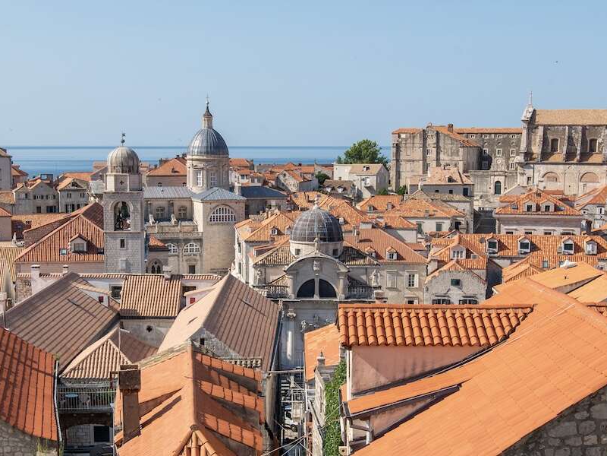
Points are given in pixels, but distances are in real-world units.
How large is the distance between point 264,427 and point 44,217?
53.6m

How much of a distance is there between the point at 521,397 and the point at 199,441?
6.55 metres

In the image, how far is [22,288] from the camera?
35069 mm

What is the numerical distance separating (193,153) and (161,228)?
7946mm

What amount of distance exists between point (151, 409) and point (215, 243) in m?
42.2

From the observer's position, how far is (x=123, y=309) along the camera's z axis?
30.0 metres

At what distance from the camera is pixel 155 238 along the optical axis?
56183 millimetres

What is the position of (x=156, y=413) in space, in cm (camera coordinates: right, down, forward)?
(-242, 305, 1616)

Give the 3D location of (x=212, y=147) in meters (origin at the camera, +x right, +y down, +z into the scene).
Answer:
(-5.86, -5.23, 63.34)

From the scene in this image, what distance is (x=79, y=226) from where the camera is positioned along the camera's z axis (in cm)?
4928

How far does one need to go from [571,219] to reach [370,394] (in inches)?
2179

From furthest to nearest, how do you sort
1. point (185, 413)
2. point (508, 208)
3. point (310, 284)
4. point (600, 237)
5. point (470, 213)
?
point (470, 213), point (508, 208), point (600, 237), point (310, 284), point (185, 413)

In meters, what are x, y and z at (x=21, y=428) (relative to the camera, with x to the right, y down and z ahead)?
(-3.74, 2.66, 13.09)

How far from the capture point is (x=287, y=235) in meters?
48.0

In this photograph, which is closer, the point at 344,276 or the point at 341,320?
the point at 341,320

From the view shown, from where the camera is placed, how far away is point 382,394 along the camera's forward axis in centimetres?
1081

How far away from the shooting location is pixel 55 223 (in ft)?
200

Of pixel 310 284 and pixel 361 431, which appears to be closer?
pixel 361 431

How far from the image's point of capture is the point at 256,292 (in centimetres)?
3555

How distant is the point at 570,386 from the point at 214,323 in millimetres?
16353

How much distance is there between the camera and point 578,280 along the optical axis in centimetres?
2298

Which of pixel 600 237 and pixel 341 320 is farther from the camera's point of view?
pixel 600 237

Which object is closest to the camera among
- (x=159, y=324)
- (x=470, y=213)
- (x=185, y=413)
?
(x=185, y=413)
